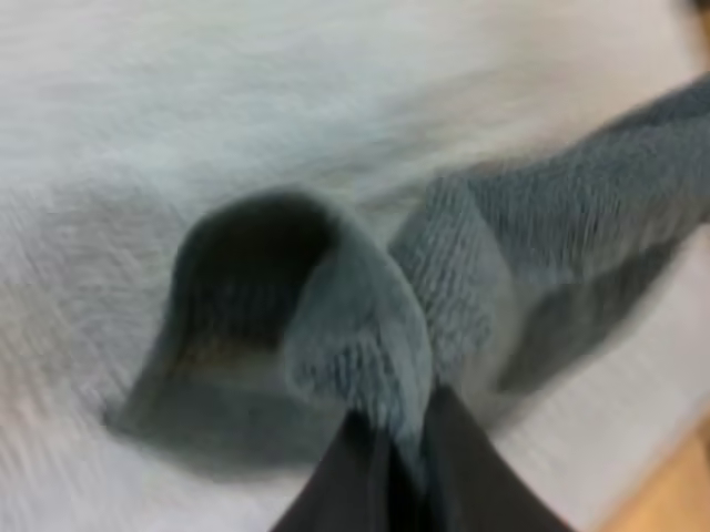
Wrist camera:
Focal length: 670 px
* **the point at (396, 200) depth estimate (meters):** 0.304
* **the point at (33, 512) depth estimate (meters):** 0.200
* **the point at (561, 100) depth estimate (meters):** 0.390
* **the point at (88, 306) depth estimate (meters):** 0.219
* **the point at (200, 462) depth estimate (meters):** 0.219
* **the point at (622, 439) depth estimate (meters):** 0.381
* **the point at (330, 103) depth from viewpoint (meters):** 0.289
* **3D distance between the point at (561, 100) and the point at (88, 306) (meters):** 0.287
